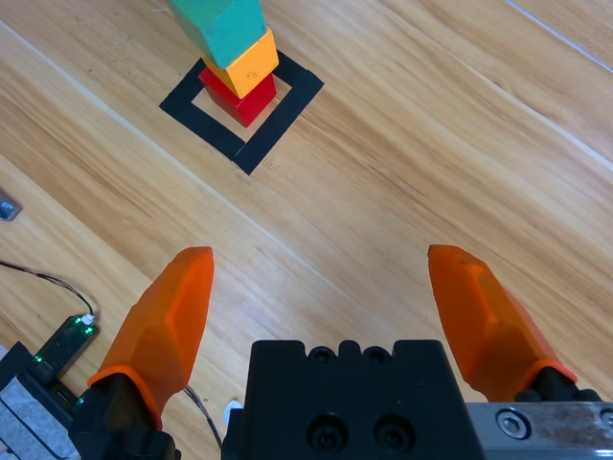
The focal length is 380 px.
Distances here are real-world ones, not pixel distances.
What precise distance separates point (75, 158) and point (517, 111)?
14.96 inches

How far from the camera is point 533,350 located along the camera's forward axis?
9.2 cm

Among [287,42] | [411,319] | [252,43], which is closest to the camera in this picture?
[252,43]

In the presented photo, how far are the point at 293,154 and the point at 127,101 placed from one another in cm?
15.4

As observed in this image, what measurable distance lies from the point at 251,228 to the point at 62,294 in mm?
169

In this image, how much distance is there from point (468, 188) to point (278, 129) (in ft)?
0.55

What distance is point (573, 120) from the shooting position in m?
0.31

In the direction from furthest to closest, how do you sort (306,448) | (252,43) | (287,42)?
(287,42) → (252,43) → (306,448)

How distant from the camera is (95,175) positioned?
321 millimetres

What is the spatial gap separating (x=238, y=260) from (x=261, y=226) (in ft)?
0.11

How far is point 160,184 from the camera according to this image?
0.32m

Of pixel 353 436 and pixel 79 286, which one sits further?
pixel 79 286

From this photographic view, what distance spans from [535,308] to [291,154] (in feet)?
0.77

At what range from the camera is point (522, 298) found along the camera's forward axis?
0.30 meters

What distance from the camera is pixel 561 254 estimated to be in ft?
0.98

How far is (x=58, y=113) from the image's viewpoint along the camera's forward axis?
1.074ft

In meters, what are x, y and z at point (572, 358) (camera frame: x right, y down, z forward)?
(0.210, 0.095, 0.293)

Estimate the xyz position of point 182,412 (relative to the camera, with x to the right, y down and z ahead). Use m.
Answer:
(-0.100, 0.141, 0.301)

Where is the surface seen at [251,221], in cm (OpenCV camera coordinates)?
(-4.6, -1.3, 31.3)

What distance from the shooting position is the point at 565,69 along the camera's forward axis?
312mm

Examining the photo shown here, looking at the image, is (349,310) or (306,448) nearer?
(306,448)

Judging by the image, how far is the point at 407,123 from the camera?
31.5cm

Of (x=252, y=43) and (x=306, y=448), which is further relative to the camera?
(x=252, y=43)
